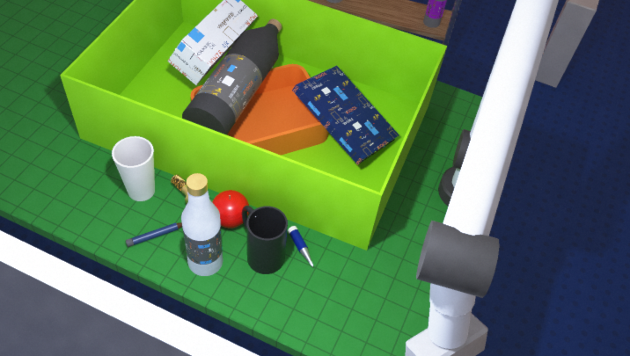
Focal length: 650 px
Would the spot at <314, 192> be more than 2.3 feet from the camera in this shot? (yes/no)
Yes.
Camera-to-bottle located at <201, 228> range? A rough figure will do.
The depth is 3 feet.
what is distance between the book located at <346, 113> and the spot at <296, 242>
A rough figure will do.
Best guess: 1 foot.
